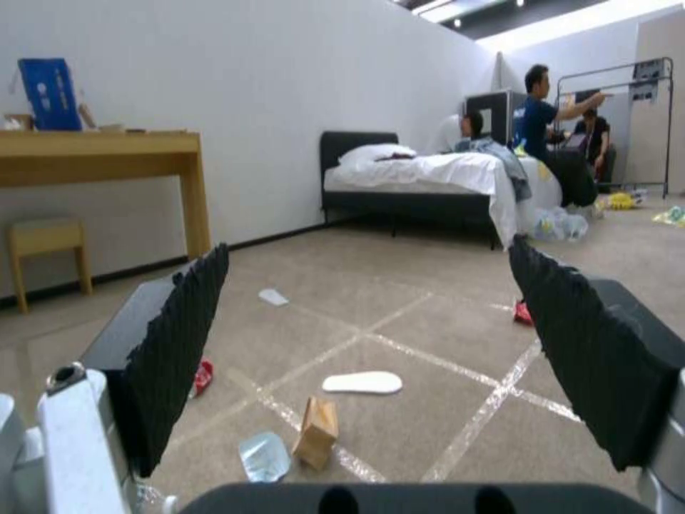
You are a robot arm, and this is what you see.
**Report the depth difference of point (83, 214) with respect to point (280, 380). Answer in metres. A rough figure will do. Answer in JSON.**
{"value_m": 1.2}

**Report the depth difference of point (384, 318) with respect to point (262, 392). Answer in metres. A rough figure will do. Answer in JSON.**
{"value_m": 0.5}

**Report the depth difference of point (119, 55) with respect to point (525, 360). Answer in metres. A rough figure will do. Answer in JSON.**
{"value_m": 1.2}

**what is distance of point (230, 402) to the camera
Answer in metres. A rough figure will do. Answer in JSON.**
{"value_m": 1.1}

